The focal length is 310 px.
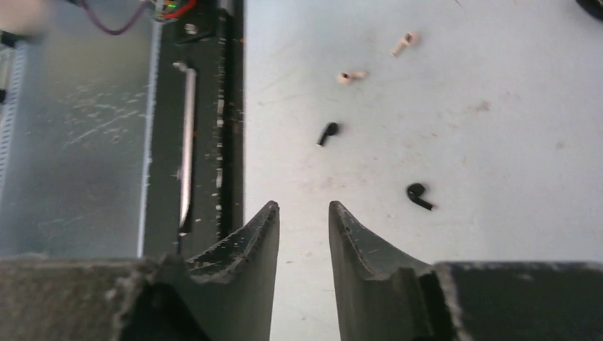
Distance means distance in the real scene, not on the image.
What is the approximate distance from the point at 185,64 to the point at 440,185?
0.379 metres

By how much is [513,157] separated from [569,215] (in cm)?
6.4

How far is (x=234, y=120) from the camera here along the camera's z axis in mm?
418

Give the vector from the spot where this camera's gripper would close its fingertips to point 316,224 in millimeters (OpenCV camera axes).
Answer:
(14, 40, 184)

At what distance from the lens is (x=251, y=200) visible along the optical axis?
14.45 inches

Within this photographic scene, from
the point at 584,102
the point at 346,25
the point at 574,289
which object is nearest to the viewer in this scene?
the point at 574,289

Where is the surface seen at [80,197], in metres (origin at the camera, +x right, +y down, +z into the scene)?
(-0.345, 0.040, 0.468)

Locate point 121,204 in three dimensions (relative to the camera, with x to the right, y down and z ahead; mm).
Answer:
(-262, 48, 436)

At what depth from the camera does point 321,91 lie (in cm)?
36.2

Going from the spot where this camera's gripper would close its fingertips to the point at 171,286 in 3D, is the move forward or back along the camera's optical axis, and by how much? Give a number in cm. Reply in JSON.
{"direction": "back", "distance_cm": 11.0}

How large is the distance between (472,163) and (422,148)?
0.047 m

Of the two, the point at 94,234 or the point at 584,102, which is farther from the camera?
the point at 94,234

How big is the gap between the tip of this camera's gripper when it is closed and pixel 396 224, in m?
0.184

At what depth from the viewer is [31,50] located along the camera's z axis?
601mm

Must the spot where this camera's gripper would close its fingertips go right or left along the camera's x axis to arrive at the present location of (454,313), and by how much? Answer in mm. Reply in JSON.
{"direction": "right", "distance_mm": 16}

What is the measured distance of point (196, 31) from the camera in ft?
1.455

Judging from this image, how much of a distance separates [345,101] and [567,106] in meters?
0.206

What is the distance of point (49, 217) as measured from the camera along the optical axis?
48.6 centimetres

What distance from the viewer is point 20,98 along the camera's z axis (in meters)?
0.581

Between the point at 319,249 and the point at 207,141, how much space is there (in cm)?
20.3

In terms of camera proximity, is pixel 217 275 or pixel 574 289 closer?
pixel 574 289

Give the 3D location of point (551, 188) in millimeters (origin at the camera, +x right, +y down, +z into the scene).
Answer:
(216, 15, 265)

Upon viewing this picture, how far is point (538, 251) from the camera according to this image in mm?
260

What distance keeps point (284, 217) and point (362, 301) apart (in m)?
0.290

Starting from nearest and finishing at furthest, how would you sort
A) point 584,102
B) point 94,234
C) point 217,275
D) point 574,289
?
point 574,289, point 217,275, point 584,102, point 94,234

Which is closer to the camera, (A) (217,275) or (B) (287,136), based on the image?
(A) (217,275)

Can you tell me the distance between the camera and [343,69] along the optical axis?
0.357m
